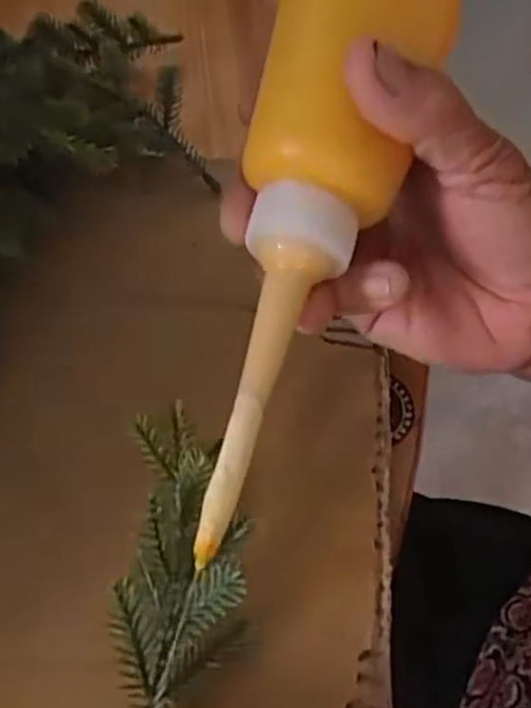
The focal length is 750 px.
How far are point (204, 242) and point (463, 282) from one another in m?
0.115

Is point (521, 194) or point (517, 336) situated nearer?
point (521, 194)

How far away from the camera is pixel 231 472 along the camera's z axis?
0.187 meters

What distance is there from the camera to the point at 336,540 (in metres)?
0.231

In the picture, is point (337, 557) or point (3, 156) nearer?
point (337, 557)

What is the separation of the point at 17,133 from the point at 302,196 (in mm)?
133

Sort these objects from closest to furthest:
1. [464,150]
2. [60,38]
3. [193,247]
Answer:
1. [464,150]
2. [193,247]
3. [60,38]

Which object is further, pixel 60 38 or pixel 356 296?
pixel 60 38

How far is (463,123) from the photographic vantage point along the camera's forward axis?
19.7 centimetres

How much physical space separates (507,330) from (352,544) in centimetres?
8.3

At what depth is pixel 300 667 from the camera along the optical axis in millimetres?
207

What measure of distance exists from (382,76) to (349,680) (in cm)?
15.9

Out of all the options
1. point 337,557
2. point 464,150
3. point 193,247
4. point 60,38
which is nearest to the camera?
point 464,150

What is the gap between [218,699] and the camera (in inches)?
7.86

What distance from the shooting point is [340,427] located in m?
0.256

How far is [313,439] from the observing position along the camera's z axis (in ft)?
0.837

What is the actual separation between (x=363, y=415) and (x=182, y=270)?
0.095 m

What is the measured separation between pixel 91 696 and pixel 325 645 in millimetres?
63

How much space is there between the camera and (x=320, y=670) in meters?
0.207

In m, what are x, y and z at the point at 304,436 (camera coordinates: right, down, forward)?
(0.013, 0.027, 0.256)

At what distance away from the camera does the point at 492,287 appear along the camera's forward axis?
0.746 feet

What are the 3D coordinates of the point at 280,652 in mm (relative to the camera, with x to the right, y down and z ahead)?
(4, 80, 208)

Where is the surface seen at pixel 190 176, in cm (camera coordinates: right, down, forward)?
(-3.2, -7.5, 31.4)
